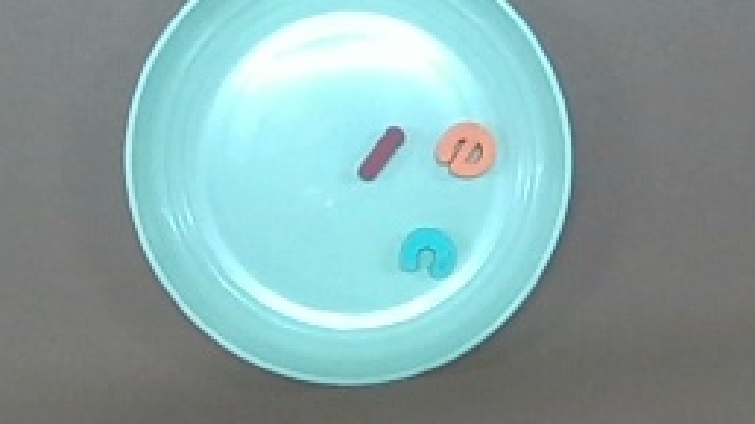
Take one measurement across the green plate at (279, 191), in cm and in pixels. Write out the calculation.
Real size: about 19.9 cm
Opposite edges: (124, 160), (572, 160)
Apparent size = 572 - 124 = 448 px
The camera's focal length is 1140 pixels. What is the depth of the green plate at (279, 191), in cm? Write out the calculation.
Depth = focal length * real size / apparent size = 1140 * 19.9 / 448 = 50.6 cm
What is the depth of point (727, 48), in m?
0.519
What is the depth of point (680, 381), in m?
0.548
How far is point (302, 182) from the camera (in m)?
0.523
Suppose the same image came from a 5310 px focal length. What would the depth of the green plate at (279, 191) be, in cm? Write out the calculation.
Depth = focal length * real size / apparent size = 5310 * 19.9 / 448 = 235.9 cm
